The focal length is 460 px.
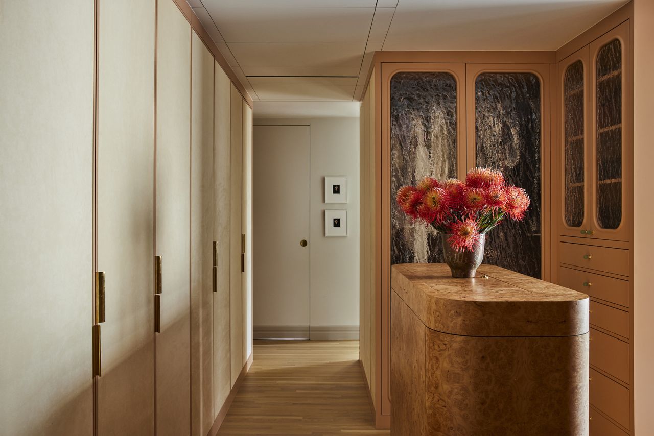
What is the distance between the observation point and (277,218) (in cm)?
525

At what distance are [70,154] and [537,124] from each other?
9.35ft

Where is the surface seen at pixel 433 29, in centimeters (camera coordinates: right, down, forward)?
(62, -111, 272)

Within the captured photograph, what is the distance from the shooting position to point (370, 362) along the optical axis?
11.2 feet

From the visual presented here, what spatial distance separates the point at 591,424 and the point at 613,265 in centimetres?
97

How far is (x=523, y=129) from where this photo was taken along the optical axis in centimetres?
311

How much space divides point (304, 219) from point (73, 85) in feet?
13.3

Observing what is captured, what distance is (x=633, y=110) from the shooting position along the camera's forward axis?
2369 millimetres

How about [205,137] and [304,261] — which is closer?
[205,137]

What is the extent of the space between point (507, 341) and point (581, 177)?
6.13 feet

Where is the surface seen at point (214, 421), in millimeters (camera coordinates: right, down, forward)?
(-703, 1277, 2912)

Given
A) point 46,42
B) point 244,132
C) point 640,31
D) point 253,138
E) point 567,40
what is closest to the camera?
point 46,42

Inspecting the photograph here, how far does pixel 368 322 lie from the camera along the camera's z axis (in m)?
3.65

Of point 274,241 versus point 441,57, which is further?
point 274,241

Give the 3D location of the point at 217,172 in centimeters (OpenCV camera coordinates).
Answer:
(-70, -29, 296)

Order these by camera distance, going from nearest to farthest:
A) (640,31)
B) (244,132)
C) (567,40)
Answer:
1. (640,31)
2. (567,40)
3. (244,132)

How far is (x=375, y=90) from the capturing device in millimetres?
3059

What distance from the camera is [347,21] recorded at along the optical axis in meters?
2.60

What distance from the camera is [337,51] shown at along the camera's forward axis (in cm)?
308

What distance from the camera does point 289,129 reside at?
522 centimetres

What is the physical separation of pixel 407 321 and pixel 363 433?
1506 millimetres

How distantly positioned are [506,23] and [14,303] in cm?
269

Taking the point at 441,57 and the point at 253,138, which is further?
the point at 253,138
